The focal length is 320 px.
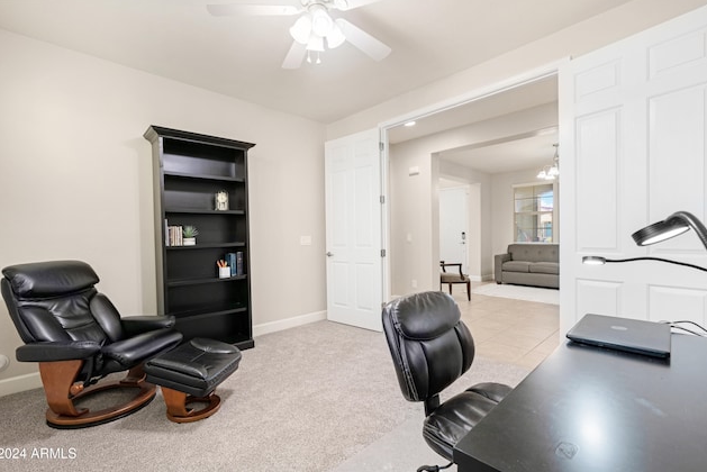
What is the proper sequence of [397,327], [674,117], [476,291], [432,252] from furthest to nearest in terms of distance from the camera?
[476,291] > [432,252] > [674,117] > [397,327]

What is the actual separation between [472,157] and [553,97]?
9.51 ft

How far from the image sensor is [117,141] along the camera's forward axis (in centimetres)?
289

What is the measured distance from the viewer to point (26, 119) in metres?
2.48

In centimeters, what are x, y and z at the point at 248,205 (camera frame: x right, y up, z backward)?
(-115, 34, -353)

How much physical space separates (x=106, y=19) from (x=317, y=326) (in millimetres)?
3495

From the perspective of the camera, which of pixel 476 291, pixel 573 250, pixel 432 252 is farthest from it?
pixel 476 291

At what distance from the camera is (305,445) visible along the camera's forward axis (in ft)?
5.82

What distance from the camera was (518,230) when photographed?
26.6ft

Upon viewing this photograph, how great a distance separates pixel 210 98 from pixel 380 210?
7.29 ft

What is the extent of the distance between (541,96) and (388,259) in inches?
99.6

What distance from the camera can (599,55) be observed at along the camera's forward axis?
2.17 m

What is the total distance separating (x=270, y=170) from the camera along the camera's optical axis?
3.92m

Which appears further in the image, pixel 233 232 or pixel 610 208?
pixel 233 232

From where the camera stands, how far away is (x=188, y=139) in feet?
9.70

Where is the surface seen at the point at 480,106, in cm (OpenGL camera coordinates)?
(154, 157, -386)

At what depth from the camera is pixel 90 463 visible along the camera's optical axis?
1.65 meters

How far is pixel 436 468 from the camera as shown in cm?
142

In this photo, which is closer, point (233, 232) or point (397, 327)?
point (397, 327)

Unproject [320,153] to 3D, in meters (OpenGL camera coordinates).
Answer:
(-0.46, 1.15, -4.47)

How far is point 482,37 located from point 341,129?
7.14ft

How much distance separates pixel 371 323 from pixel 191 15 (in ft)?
10.9

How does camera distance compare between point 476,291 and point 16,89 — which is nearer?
point 16,89
